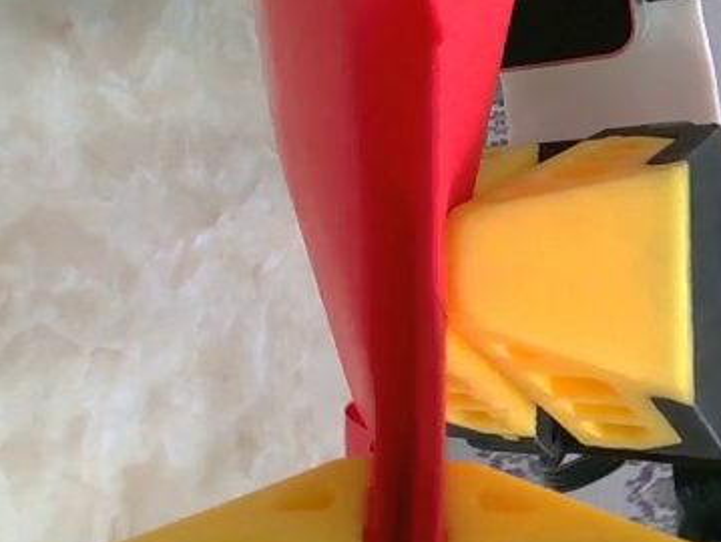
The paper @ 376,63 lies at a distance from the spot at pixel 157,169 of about 10.6 in.
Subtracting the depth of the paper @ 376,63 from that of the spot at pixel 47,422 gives 7.8 in.
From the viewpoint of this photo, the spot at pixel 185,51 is 13.7 in away.
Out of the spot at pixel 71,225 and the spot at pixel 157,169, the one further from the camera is the spot at pixel 157,169.
